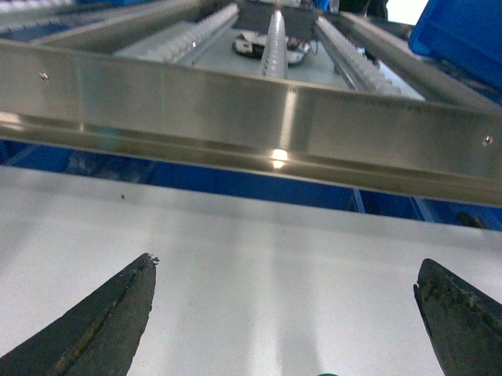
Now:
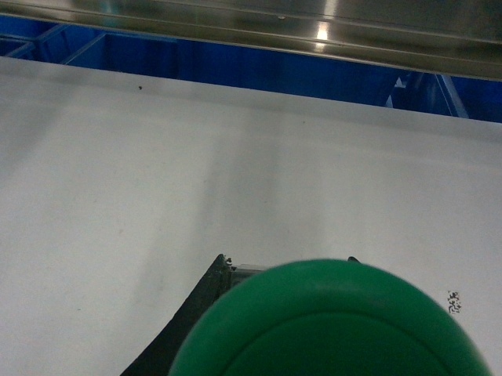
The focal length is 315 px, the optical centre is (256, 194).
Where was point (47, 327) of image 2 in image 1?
out of view
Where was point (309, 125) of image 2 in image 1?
[288, 234]
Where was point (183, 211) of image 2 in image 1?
[165, 338]
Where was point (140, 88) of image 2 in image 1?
[123, 197]
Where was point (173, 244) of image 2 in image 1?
out of view
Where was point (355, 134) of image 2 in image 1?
[332, 242]
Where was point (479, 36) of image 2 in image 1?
[434, 168]
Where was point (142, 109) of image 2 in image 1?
[123, 219]
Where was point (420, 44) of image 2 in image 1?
[385, 169]
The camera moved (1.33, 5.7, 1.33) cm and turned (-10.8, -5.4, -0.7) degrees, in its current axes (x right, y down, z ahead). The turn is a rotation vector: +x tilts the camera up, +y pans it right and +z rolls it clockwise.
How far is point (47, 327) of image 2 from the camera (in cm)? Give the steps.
Same point in image 1: out of view, so can't triangulate
Estimated depth ≈ 22.7 cm
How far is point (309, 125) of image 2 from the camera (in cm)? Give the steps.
Same point in image 1: (288, 234)
Lens distortion: small
With the camera's turn undone = (288, 234) rotated by (10.8, 5.4, 0.7) degrees = (318, 175)
Disparity in y = 175 - 125 = 50 px
Pixels from centre = 175 - 194 = -19 px
Depth = (focal length × move down - pixels from centre × move ahead) / disparity = (315 × 5.7 - (-19) × 1.33) / 50 = (1795.5 - (-25.27)) / 50 = 1820.77 / 50 = 36.4 cm
